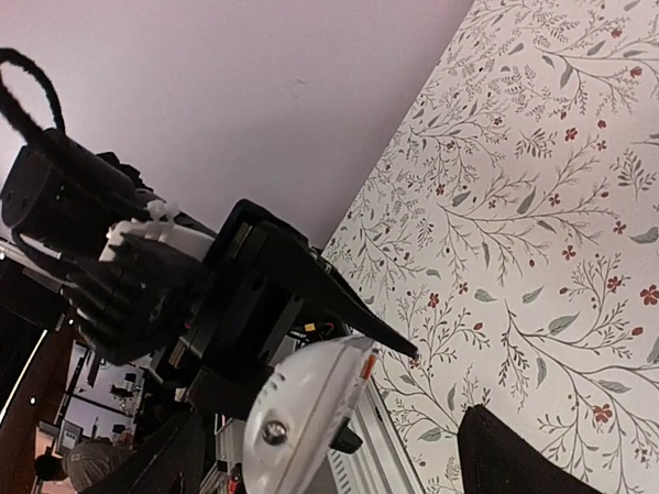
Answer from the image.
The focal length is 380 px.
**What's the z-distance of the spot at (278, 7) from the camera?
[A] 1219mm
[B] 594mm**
[B]

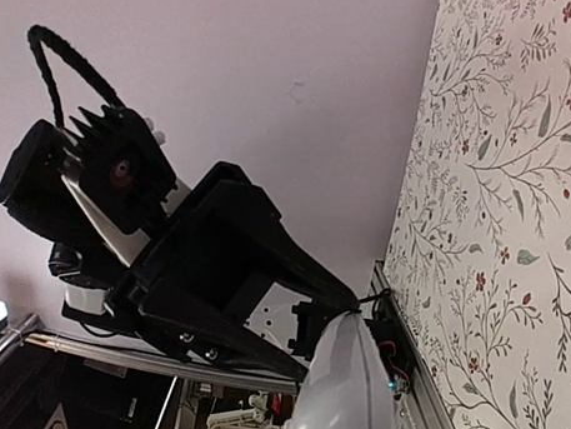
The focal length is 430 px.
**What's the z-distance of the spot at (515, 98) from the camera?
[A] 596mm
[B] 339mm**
[B]

